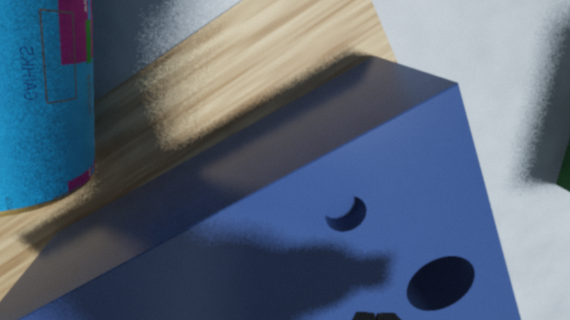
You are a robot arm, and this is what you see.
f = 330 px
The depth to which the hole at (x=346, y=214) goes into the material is 0.4in.
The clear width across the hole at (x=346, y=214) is 0.7in.
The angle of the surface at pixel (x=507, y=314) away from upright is 90°.
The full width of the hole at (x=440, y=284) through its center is 1.3in.
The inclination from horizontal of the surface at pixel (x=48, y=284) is 90°.
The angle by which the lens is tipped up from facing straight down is 24°.
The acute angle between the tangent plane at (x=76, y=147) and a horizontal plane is 75°.
